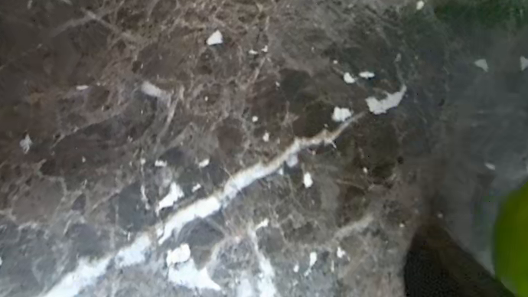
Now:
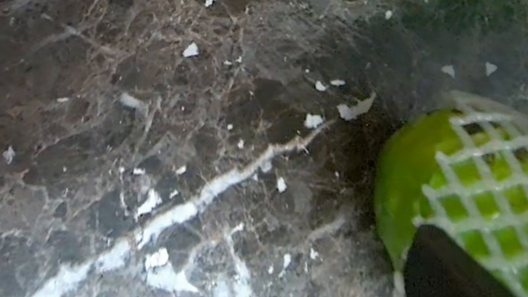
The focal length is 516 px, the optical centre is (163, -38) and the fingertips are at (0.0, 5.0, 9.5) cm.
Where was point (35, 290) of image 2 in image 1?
[53, 285]
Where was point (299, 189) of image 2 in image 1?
[326, 185]
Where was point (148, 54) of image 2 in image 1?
[171, 42]
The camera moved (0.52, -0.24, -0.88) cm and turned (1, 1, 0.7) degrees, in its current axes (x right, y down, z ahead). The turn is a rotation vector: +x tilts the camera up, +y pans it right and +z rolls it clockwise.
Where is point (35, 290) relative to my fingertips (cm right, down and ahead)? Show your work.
Match in image 1: (53, 285)
Lens distortion: small
With the camera's turn undone = (53, 285) rotated by (-1, -1, -0.7) degrees = (46, 300)
Disparity in x = 46 - 35 = 11 px
Pixels from centre = 46 - 163 = -117 px
Depth = (focal length * move right - pixels from centre * move ahead) / disparity = (516 * 0.52 - (-117) * (-0.88)) / 11 = (268.32 - 102.96) / 11 = 165.36 / 11 = 15.0 cm
Right of the camera ≈ -3.7 cm
Down from the camera ≈ 8.9 cm
From the fingertips = (right, down, depth) - fingertips = (-3.7, 8.9, 15.0) - (0.0, 5.0, 9.5) = (-3.7, 3.9, 5.5) cm
If I closed now, would that point be between the fingertips? no
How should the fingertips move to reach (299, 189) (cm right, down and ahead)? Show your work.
Match in image 1: (326, 185)
Lens distortion: small
With the camera's turn undone = (326, 185) rotated by (-1, -1, -0.7) degrees = (320, 193)
Disparity in x = 320 - 299 = 21 px
Pixels from centre = 320 - 163 = 157 px
Depth = (focal length * move right - pixels from centre * move ahead) / disparity = (516 * 0.52 - 157 * (-0.88)) / 21 = (268.32 - (-138.16)) / 21 = 406.48 / 21 = 19.4 cm
Right of the camera ≈ 5.1 cm
Down from the camera ≈ 8.0 cm
From the fingertips = (right, down, depth) - fingertips = (5.1, 8.0, 19.4) - (0.0, 5.0, 9.5) = (5.1, 3.0, 9.9) cm
If I closed now, would that point be between the fingertips? no
